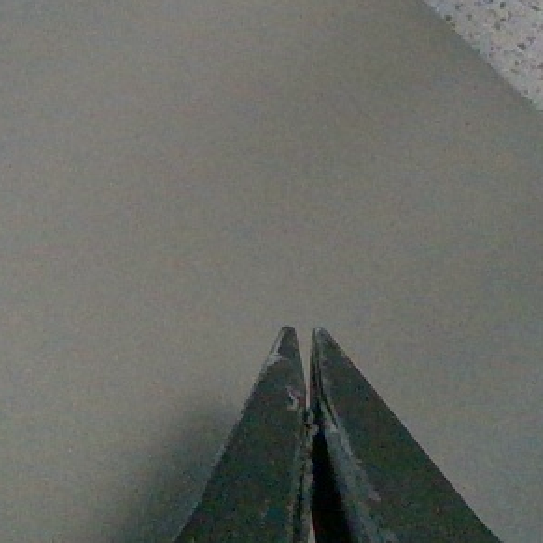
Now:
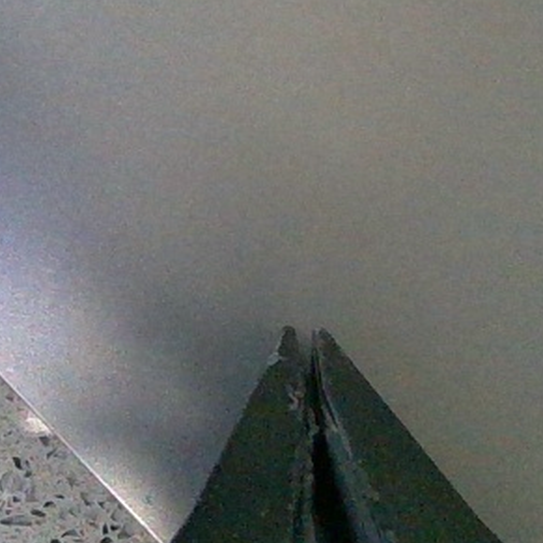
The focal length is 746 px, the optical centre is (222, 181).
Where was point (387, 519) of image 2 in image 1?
on the gripper
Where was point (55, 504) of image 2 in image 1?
out of view
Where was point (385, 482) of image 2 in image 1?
on the gripper
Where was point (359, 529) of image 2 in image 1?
on the gripper
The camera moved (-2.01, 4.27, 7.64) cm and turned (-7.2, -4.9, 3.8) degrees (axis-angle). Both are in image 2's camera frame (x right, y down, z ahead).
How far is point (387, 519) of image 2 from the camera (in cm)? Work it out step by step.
Match in image 1: it moves with the camera, so can't triangulate
Depth by eye: about 6.7 cm
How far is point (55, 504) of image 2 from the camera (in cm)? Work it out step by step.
Match in image 1: out of view, so can't triangulate
Depth by eye: about 13.4 cm
